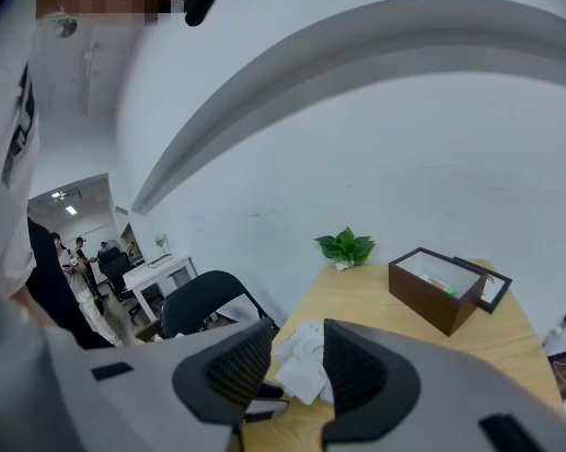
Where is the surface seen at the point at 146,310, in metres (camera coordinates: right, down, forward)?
(-1.138, 0.665, 1.050)

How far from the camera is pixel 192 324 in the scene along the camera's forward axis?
64.9 cm

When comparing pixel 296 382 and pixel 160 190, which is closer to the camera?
pixel 296 382

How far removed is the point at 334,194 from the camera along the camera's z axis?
0.565m

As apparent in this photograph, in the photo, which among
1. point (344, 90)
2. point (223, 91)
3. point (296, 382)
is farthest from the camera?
point (223, 91)

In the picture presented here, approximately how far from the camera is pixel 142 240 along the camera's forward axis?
2.163m

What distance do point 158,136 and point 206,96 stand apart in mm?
582

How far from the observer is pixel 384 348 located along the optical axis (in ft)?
0.180

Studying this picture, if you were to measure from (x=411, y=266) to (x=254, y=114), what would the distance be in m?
0.797

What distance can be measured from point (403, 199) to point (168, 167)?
1488 millimetres

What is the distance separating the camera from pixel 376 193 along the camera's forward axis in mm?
485

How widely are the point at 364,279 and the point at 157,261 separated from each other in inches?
71.58

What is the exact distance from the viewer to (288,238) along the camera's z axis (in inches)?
29.15

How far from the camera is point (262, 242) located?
844 millimetres

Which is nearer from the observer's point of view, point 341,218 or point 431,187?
point 431,187

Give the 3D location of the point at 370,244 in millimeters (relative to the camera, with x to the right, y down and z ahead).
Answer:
(302, 62, 523)

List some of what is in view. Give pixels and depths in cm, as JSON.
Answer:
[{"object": "pack", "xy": [297, 367], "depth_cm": 24.4}]

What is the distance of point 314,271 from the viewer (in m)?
0.717
